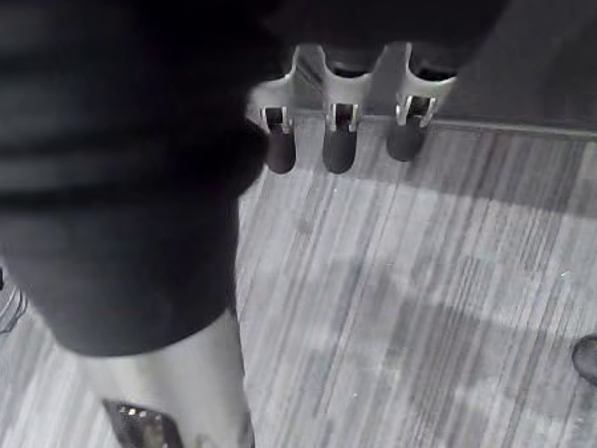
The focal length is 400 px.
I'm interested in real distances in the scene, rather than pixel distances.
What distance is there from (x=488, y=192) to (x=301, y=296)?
14.36 inches

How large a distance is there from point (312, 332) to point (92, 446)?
2.132 feet

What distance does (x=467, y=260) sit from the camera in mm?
617

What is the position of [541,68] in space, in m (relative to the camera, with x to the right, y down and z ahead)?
(0.101, -0.064, 0.171)

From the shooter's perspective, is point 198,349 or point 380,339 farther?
point 380,339

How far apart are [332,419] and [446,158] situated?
0.480 m

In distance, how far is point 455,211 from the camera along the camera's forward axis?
647mm

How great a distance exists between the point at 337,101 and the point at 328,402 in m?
0.632

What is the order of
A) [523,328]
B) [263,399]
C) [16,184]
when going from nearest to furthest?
[16,184] < [523,328] < [263,399]

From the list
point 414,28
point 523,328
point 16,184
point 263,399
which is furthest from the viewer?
point 263,399

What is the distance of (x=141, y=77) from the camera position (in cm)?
4.1

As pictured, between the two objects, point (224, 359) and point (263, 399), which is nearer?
point (224, 359)

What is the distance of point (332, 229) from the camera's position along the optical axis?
754 millimetres

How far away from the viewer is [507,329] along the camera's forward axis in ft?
1.850

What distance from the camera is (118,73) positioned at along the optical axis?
0.040m

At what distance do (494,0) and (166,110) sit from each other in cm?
5.7

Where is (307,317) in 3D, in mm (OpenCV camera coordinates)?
(16, 174, 729)

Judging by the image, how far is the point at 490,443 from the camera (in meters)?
0.533

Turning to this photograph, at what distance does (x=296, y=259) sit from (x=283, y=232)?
66mm

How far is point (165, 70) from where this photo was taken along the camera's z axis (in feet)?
0.139

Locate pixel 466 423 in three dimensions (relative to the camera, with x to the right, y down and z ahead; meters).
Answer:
(0.242, 0.288, 0.555)

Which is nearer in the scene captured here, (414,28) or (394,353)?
(414,28)

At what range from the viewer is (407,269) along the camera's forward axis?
0.660 m
